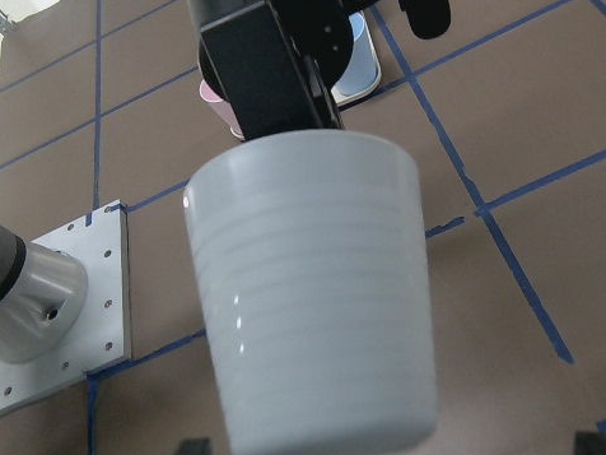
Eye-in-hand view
**Find the distance between pixel (x=108, y=184) and the camera. [cm] Answer in a sentence.**
I'd say 76.8 cm.

**Estimate the distance between the camera and pixel (x=550, y=372). [cm] Answer in a sentence.**
Pixel (x=550, y=372) sits about 46.2 cm away.

**Could you check if pixel (x=115, y=33) is closer to the camera than 160 cm?**
yes

**what depth is pixel (x=419, y=244) at
[cm] Answer in a sentence.**
The depth is 22.2 cm.

**Along the viewing direction, how far away is pixel (x=478, y=80), in cm? Tell me briefly.**
Depth: 61.7 cm.

